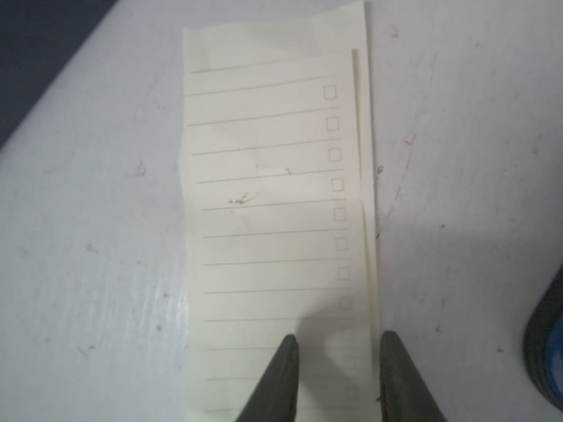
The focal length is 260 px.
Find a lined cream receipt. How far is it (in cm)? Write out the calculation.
Location: (277, 256)
Opposite edges: (187, 248), (365, 235)
Span in the image = sqrt((365 - 187)^2 + (248 - 235)^2) = 178 px
Real span: about 6.7 cm
Depth = focal length * real span / span in the image = 260 * 6.7 / 178 = 9.8 cm
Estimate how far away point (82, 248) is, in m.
0.11
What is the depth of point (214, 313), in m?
0.10
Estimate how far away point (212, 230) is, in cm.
10.1
